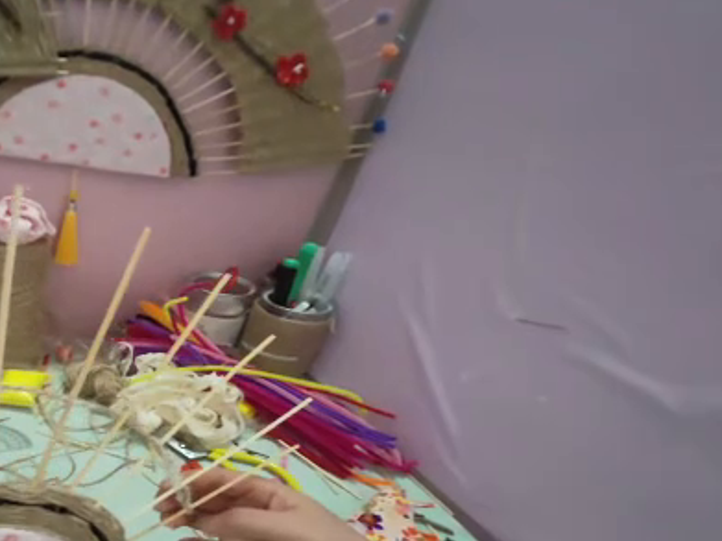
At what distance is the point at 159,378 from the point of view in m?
0.534

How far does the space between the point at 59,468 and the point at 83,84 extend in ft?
1.426

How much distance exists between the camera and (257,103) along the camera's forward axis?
603mm

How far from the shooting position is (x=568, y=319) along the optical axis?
0.513 metres

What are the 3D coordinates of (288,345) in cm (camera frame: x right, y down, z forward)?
(-7.2, 10.7, 68.3)

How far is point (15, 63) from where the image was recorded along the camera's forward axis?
45.7cm

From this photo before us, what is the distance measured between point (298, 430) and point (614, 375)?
0.256m

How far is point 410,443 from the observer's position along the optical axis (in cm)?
59.3

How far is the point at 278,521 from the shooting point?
31.3 cm

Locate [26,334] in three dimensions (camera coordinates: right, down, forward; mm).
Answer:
(-347, 78, 568)

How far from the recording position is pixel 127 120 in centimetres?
53.6

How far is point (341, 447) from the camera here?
0.556 m

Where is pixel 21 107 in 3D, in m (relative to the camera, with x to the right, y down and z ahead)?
(-0.275, -0.192, 0.483)

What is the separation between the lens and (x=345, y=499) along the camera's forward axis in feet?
1.690
